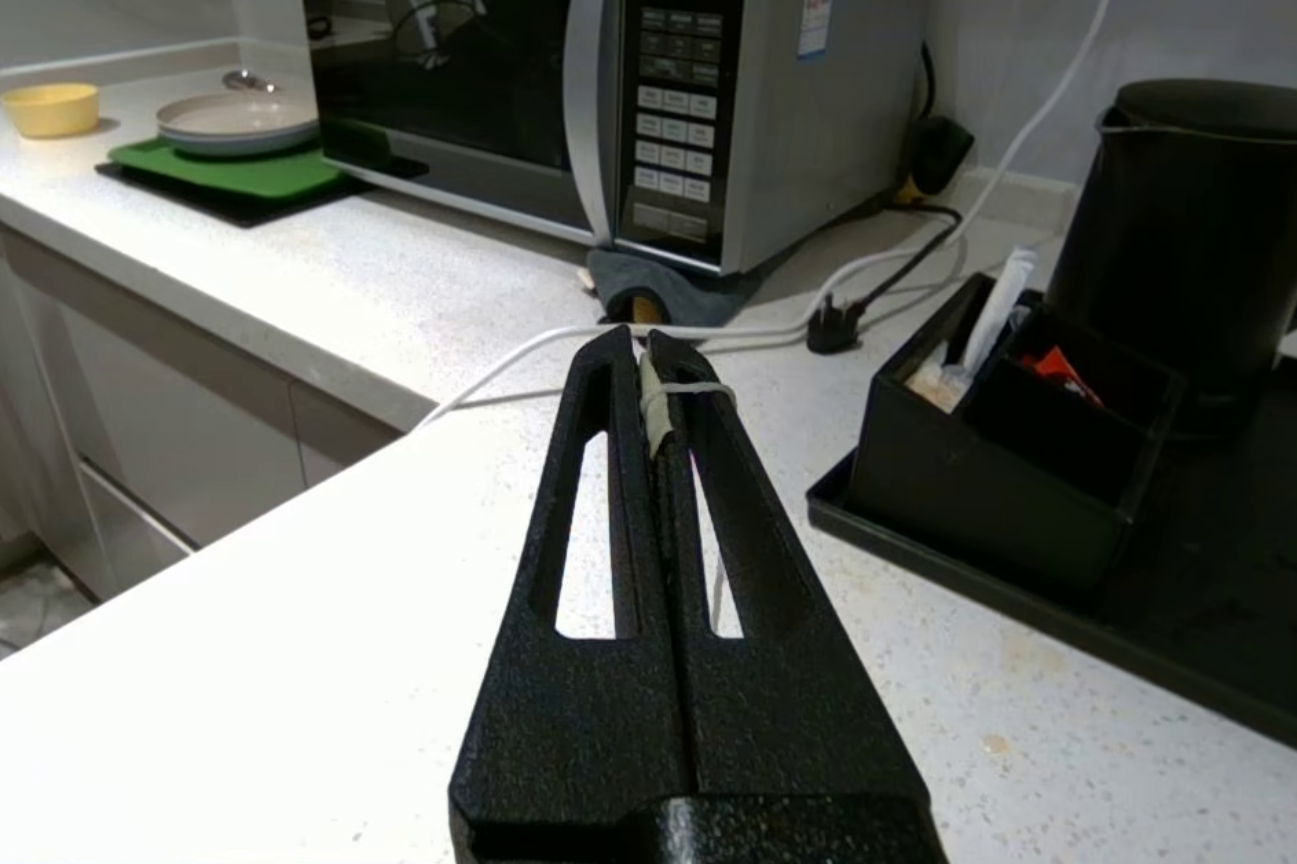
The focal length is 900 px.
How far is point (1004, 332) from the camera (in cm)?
50.4
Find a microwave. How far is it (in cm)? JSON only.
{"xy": [612, 70], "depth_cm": 63.4}
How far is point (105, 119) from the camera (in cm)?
118.1
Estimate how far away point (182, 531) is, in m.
1.066
